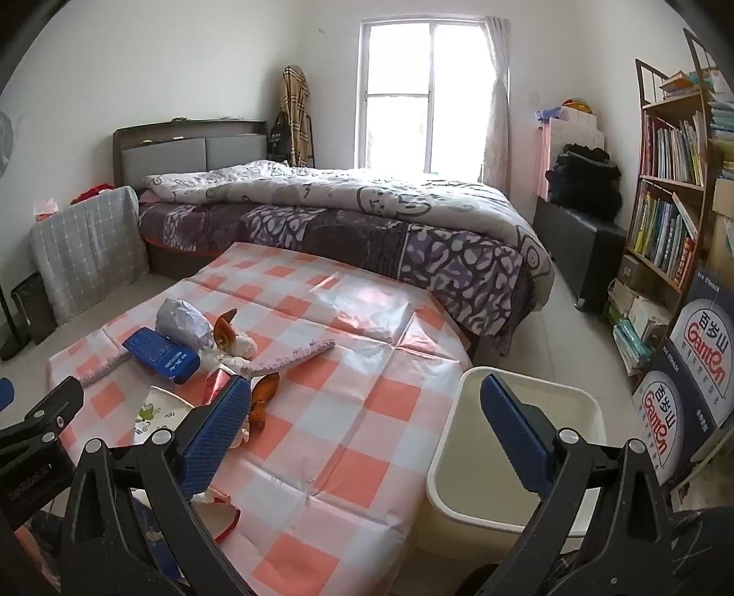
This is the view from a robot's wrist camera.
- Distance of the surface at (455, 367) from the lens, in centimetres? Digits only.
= 36.7
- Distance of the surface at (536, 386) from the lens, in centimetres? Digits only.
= 33.1
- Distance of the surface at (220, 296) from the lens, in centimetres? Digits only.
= 50.9
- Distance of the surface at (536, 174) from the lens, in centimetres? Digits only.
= 188.2
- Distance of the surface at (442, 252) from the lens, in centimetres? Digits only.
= 59.7
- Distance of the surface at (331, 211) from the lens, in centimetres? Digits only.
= 75.2
